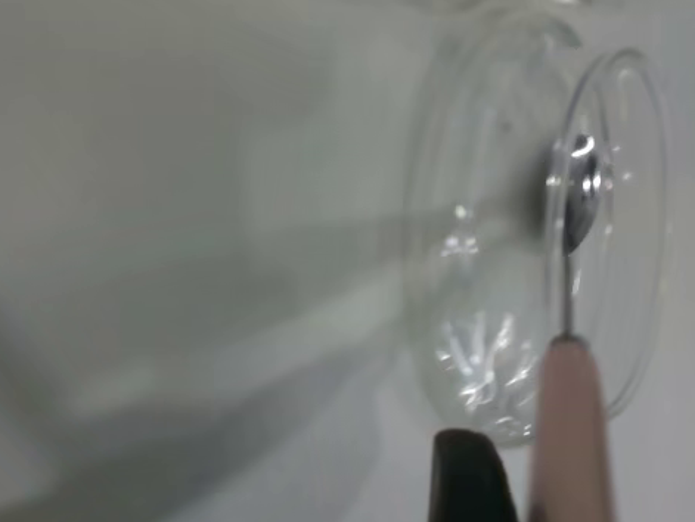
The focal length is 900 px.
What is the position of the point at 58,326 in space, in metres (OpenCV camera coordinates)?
(-0.035, 0.008, 0.107)

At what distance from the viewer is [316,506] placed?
0.155 m

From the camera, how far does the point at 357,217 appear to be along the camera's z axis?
0.531 ft

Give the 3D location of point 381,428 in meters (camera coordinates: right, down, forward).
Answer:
(0.007, 0.032, 0.173)

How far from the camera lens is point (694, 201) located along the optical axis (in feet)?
1.178

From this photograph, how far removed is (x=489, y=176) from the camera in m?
0.206

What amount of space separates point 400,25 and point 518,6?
5.3 centimetres

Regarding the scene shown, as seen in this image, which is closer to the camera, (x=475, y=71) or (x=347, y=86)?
(x=347, y=86)

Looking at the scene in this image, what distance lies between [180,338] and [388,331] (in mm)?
57

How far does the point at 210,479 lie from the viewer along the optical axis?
0.132m

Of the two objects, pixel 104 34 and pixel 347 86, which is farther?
pixel 347 86

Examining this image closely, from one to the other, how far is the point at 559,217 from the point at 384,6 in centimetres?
9.8

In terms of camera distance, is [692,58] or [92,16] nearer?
[92,16]

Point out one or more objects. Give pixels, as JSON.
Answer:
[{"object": "pink spoon", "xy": [574, 487]}]

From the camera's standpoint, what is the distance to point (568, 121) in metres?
0.244

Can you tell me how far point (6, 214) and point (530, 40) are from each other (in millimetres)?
151

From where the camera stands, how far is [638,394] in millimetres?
312

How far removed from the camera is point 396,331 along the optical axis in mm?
175
